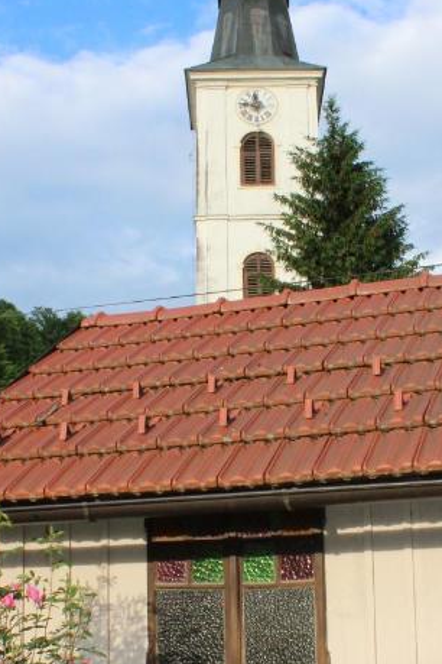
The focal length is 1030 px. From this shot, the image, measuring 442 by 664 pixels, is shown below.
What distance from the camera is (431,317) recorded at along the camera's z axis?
6.85 metres

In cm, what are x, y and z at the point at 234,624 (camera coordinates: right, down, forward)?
(8, 166, 575)

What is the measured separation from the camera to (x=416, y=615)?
5366 millimetres

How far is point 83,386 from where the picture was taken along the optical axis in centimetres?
732

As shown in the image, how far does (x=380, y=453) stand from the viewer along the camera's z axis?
5315 millimetres

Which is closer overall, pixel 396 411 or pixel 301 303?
pixel 396 411

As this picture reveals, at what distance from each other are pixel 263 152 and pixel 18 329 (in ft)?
54.5

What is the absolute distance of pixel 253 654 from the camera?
18.7ft

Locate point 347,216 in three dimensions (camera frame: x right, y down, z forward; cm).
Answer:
(319, -289, 2617)

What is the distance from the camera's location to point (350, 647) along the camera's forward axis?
216 inches

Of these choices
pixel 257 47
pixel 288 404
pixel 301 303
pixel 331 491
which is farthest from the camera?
pixel 257 47

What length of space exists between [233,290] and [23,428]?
90.8ft

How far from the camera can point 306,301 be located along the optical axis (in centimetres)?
775

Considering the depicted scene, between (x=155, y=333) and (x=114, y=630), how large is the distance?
263cm

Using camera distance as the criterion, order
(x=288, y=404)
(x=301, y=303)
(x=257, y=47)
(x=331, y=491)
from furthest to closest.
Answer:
1. (x=257, y=47)
2. (x=301, y=303)
3. (x=288, y=404)
4. (x=331, y=491)

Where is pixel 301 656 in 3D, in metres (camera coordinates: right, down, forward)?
(0.45, 1.81, 5.62)

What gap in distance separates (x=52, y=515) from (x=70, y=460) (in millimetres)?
467

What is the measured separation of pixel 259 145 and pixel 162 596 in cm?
3477

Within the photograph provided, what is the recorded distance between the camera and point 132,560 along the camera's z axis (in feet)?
19.9

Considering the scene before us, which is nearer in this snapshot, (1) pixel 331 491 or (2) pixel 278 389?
(1) pixel 331 491

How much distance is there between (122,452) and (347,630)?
1721 millimetres

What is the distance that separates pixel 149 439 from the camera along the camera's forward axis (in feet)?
20.3

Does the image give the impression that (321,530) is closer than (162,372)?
Yes
